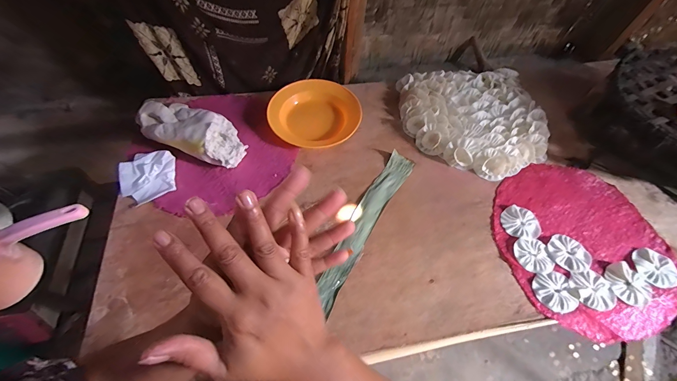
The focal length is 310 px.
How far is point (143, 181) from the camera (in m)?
0.609
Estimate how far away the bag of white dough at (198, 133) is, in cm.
66.9
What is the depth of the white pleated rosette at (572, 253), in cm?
59.8
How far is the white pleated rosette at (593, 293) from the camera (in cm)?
55.7
